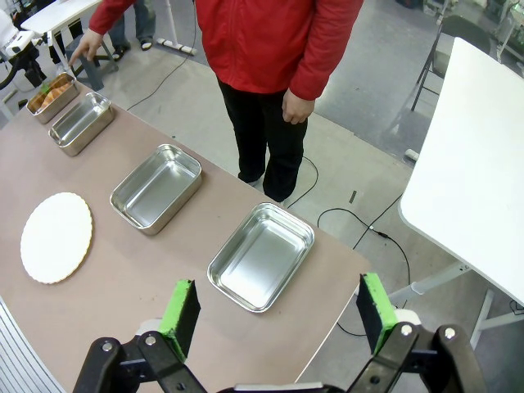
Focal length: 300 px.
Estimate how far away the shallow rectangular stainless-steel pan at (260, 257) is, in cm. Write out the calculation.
Physical size ≈ 18.9 cm
Edges: (231, 298), (291, 214)
Size in pixels = √((291 − 231)² + (298 − 214)²) = 103 px
Depth = focal length × physical size / size in pixels = 300 × 18.9 / 103 = 55.0 cm
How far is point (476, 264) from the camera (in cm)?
54.8
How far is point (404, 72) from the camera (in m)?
2.21
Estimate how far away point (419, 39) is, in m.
2.50
